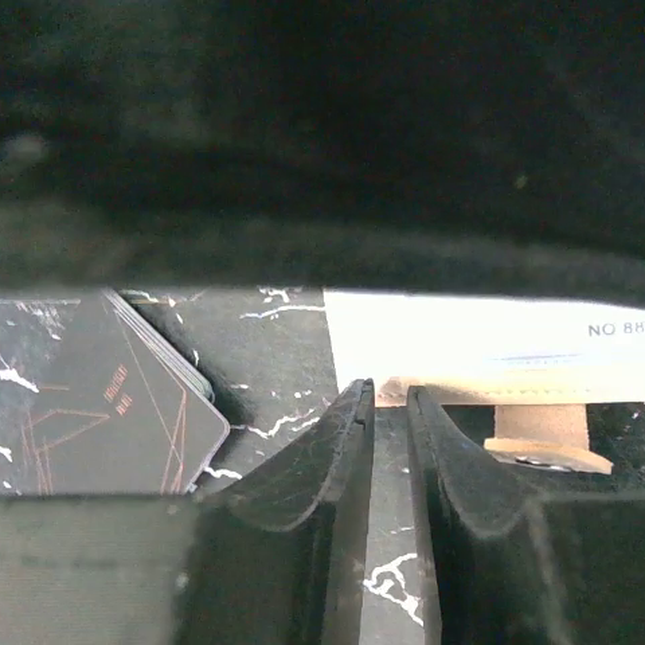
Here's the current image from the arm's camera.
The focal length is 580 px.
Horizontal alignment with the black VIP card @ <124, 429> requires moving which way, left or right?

left

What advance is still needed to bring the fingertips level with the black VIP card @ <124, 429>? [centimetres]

approximately 1.2 centimetres

